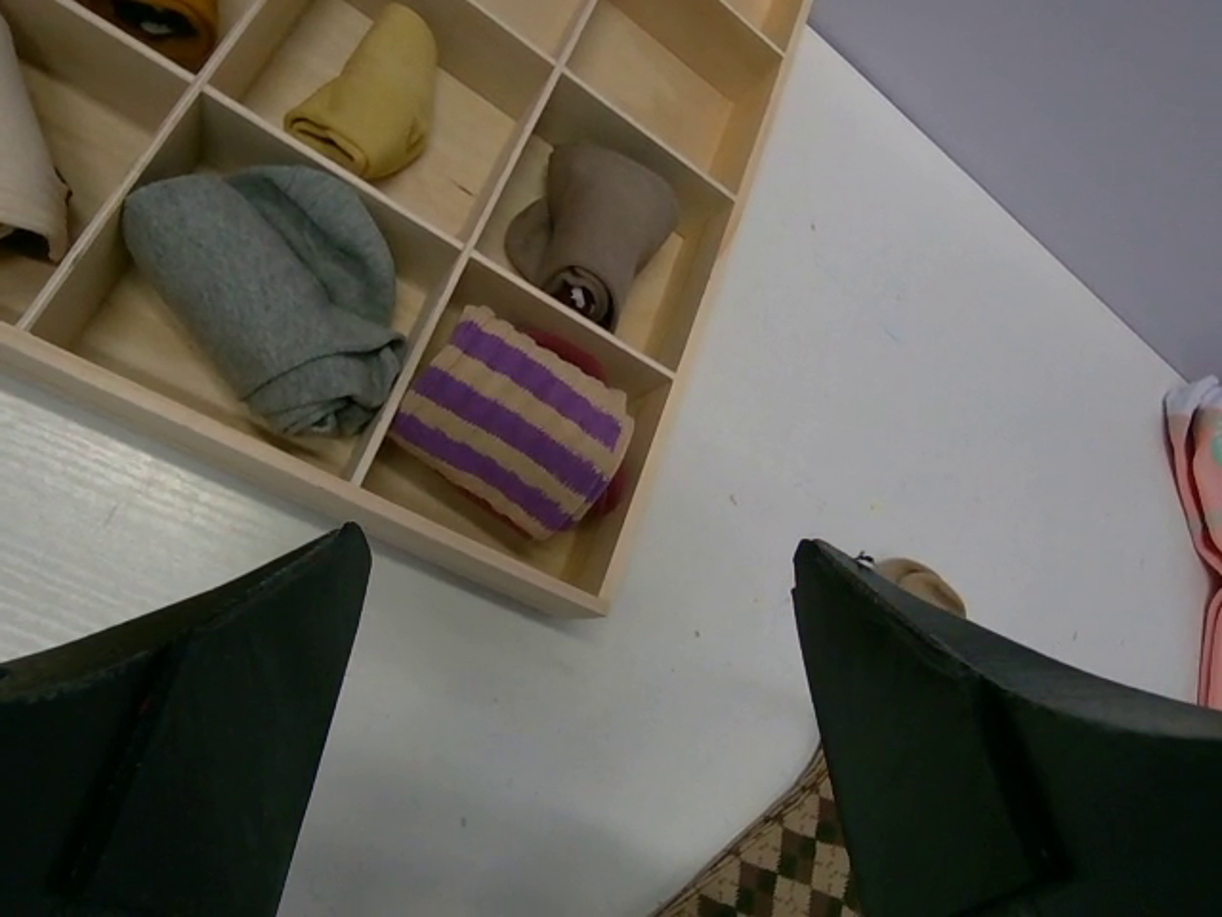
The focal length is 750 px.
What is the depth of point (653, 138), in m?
0.357
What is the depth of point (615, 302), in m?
0.324
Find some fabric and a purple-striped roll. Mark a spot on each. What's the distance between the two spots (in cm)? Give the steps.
Fabric: pixel (367, 119), depth ≈ 30.3 cm
Purple-striped roll: pixel (506, 419), depth ≈ 28.6 cm
Difference in the image plane ≈ 13.7 cm
Depth difference = 30.3 - 28.6 = 1.7 cm
Distance = √(difference in the image plane² + depth difference²) = √(13.7² + 1.7²) = 13.8 cm
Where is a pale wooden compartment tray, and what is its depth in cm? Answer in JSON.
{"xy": [659, 81], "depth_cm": 42.9}
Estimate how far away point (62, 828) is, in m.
0.068
